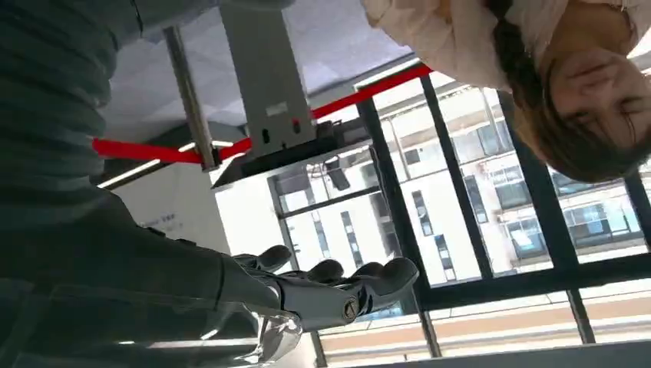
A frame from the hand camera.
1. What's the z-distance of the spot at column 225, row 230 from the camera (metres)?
Somewhere near 2.96m.
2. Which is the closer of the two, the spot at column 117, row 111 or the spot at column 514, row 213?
The nearer one is the spot at column 117, row 111.
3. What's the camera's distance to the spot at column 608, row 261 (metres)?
Its depth is about 2.56m.
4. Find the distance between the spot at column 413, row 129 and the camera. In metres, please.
Roughly 3.35m from the viewpoint.
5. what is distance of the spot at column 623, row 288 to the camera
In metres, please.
Its depth is about 2.69m.
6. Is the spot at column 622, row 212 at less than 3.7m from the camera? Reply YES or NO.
YES
